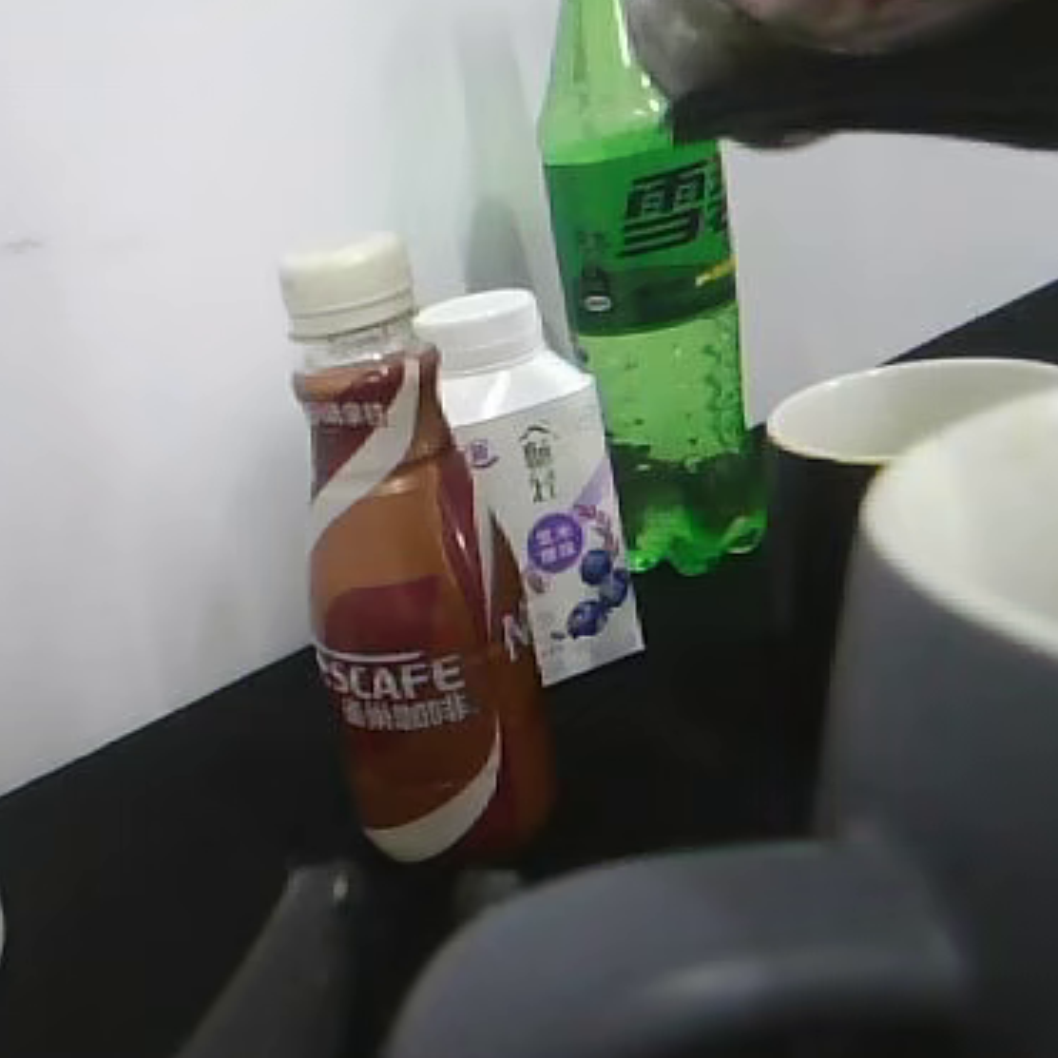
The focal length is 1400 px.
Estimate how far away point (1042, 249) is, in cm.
75.0
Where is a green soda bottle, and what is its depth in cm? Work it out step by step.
Location: (637, 198)
Opposite edges: (561, 276), (730, 249)
Size in pixels = sqrt((730 - 561)**2 + (276 - 249)**2) = 171 px
Physical size ~ 5.6 cm
Depth = focal length * physical size / size in pixels = 1400 * 5.6 / 171 = 45.8 cm
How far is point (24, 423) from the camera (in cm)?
44.0
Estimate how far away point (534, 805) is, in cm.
36.0
